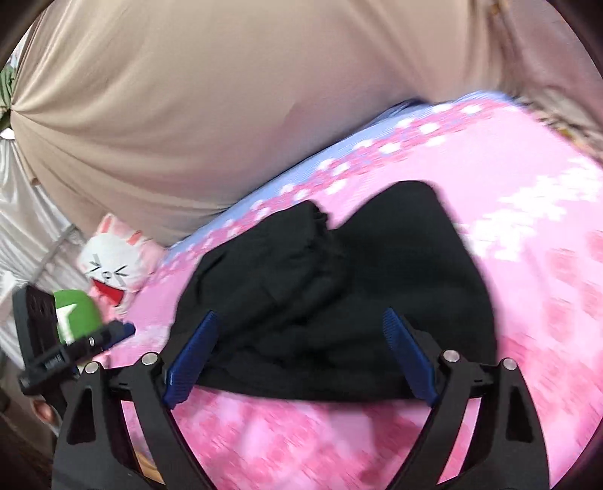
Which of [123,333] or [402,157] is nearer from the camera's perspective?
[123,333]

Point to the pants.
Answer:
(339,302)

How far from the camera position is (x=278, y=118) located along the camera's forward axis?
17.24 inches

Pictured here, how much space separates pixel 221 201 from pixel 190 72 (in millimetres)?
401

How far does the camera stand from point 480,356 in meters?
0.09

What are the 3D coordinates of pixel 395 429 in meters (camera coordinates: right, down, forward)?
(0.065, 0.126, 0.112)

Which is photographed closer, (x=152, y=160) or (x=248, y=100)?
(x=248, y=100)

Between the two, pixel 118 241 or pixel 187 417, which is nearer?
pixel 187 417

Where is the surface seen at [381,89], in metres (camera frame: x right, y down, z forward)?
(0.179, -0.347, 0.404)

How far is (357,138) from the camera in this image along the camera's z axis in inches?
18.69

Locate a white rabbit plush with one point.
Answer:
(113,264)

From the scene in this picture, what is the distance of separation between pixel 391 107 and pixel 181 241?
2.760 ft

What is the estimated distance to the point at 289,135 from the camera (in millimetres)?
482

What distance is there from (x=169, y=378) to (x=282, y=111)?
48.9cm

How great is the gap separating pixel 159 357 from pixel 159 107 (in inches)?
21.18

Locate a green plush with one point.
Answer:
[75, 313]

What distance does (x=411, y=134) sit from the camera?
36.4cm

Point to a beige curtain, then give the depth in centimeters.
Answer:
(226,94), 38.1 centimeters

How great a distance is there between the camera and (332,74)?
0.37 meters

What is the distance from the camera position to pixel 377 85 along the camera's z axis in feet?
1.29

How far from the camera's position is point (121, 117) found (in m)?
0.38
